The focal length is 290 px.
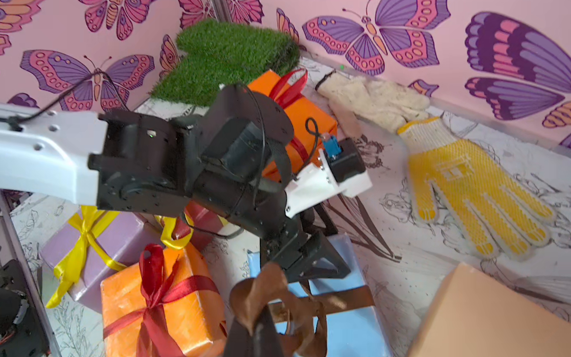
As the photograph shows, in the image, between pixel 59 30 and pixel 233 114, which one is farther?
pixel 59 30

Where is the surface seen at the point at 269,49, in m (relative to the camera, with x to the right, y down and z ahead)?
(-0.040, -0.278, 0.643)

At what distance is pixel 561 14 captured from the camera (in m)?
0.401

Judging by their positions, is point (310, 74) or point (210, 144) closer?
point (210, 144)

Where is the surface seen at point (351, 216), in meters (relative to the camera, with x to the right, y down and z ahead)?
(0.100, 0.053, 0.475)

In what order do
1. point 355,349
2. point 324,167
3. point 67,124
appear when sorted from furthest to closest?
1. point 355,349
2. point 324,167
3. point 67,124

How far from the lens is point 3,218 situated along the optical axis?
563mm

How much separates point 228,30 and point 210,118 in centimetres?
58.7

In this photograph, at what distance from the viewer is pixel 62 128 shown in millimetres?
202

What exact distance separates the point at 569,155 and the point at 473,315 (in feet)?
1.047

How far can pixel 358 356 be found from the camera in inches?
12.36

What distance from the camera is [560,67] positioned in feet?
1.451

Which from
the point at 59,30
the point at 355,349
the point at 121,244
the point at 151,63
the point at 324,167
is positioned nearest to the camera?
the point at 324,167

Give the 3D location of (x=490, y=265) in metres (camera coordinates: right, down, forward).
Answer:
(0.262, 0.103, 0.419)

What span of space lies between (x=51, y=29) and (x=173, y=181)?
1.888ft

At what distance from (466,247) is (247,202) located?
32.4 centimetres

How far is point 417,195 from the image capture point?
471 millimetres

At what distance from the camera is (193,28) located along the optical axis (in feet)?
2.474

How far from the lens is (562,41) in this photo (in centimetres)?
42.1

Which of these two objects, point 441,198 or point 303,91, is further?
point 303,91

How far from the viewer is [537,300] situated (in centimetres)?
39.6

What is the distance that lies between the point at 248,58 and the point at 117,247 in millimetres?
453

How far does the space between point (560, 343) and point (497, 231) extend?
141 millimetres
